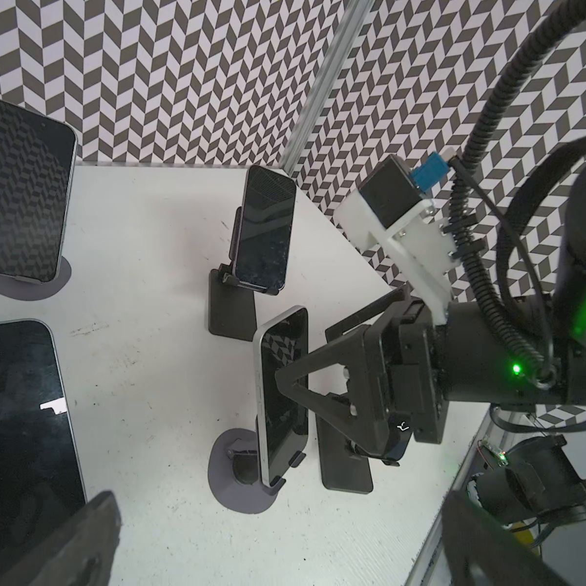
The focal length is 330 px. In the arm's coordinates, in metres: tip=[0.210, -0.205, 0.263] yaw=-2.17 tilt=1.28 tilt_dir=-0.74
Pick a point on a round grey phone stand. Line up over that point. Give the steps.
Round grey phone stand: pixel (238, 487)
Going straight down, the gripper lands: below the image
Offset right in the image ≈ 0.084 m
Offset up in the image ≈ 0.091 m
Image right, in the arm's axes = (cos(yaw), sin(yaw)) = (cos(-2.17), sin(-2.17)) = (-0.564, -0.826)
Image up, in the arm's axes = (-sin(yaw), cos(yaw)) = (0.826, -0.564)
Move = offset right × image right + offset up × image up = 0.084 × (-0.564, -0.826) + 0.091 × (0.826, -0.564) = (0.028, -0.121) m
Goal = tip + move = (0.210, -0.205) + (0.028, -0.121) = (0.238, -0.326) m
Distance to move = √(0.028² + (-0.121)²) = 0.124 m
Lined up already (within 0.02 m)? 0.124 ≥ 0.02, so no
